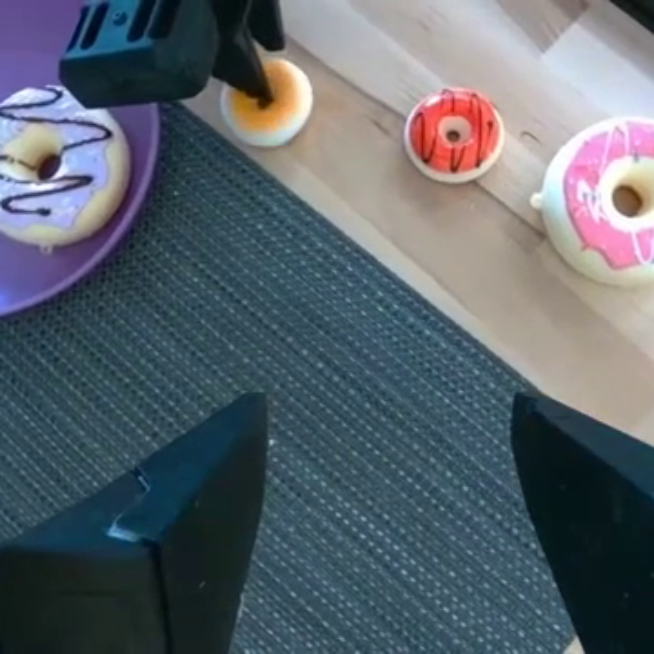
Operator: To bring the pink donut at column 631, row 191 into the middle of the view after focusing on the red donut at column 455, row 133, should I tell the operator to pan right or left?
Robot: Right
Operator: If the wrist camera were rolled a full turn about its viewing axis before the shot, which side of the pink donut at column 631, row 191 would the red donut at column 455, row 133 appear on, left or right?
Robot: Left
